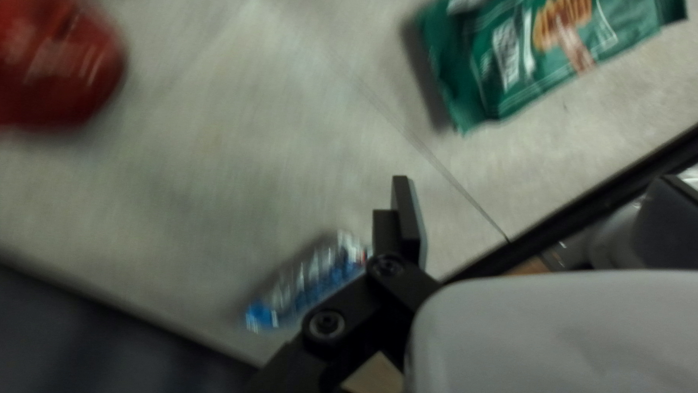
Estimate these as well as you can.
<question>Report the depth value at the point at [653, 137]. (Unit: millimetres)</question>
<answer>Estimated at 320 millimetres.</answer>
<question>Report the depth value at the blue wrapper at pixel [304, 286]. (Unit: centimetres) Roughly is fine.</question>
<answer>Its depth is about 36 centimetres.</answer>
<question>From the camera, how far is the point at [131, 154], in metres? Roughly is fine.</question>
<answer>Roughly 0.29 metres.</answer>
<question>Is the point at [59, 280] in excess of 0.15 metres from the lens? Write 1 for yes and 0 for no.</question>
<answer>1</answer>
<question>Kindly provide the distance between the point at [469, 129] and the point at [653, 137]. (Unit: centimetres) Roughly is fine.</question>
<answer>roughly 17 centimetres</answer>
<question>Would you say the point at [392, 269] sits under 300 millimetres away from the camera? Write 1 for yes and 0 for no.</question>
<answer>1</answer>
